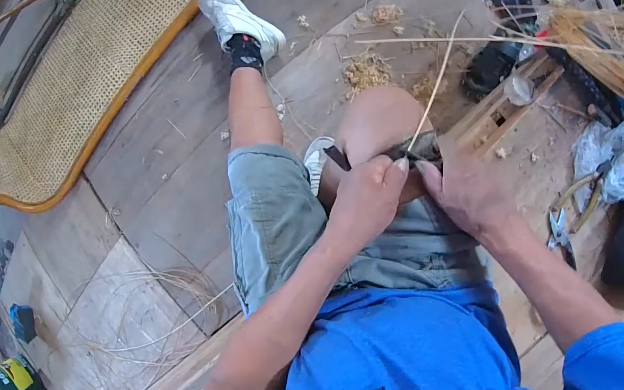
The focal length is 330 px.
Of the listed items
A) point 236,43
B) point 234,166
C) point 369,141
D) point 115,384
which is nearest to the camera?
point 369,141

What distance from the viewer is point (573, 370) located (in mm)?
215

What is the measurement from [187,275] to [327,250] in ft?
2.145

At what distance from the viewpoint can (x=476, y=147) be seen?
0.538 metres

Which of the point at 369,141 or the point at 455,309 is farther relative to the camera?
the point at 369,141

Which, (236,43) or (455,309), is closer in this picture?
(455,309)

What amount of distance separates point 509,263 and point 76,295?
123.7 centimetres

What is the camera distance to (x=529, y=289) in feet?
0.911

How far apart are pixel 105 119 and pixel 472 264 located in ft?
3.196

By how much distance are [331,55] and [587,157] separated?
2.021ft

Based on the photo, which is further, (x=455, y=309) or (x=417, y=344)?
(x=455, y=309)

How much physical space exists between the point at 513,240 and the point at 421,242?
108 mm

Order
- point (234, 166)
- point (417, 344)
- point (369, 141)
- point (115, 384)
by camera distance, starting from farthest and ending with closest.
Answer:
point (115, 384) → point (234, 166) → point (369, 141) → point (417, 344)

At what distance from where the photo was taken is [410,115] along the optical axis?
0.374 m

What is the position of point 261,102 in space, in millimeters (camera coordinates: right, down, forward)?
(-103, -185, 645)

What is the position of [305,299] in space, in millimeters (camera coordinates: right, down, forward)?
(-7, 104, 323)

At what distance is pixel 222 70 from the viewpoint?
81.2cm

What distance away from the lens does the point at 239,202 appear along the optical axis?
51.4cm

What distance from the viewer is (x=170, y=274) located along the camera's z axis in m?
0.858

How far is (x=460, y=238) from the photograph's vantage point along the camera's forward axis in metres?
0.373

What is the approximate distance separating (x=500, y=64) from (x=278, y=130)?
563 millimetres

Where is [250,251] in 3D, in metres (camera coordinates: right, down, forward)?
(-0.091, 0.082, 0.479)

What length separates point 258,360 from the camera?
1.021 feet
